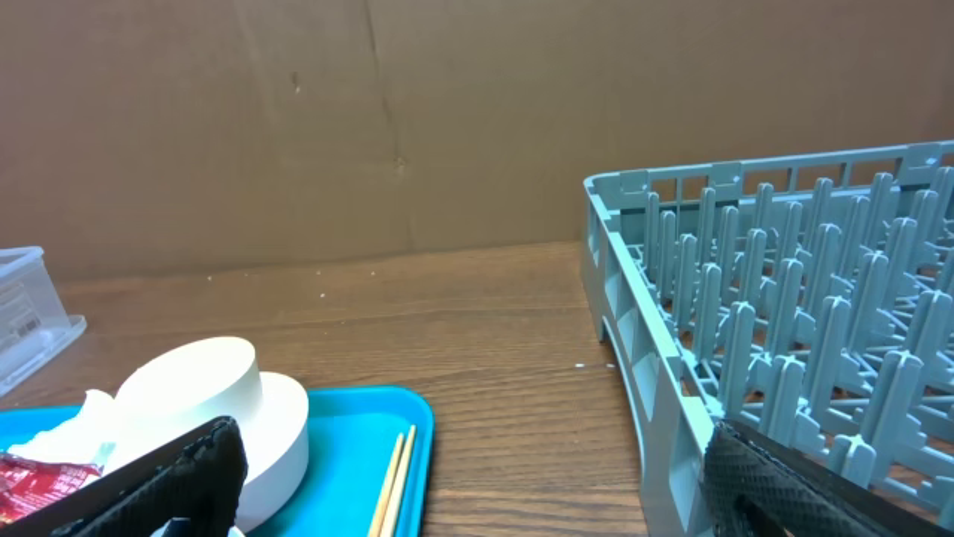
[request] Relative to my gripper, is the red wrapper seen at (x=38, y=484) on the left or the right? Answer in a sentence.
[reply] Relative to the end effector, the red wrapper seen at (x=38, y=484) falls on the left.
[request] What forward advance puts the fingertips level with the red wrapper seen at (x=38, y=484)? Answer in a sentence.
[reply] The axial distance from the jaws to the red wrapper seen at (x=38, y=484) is 0.154 m.
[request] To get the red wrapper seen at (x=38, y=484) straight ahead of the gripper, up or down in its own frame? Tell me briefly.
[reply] Go down.
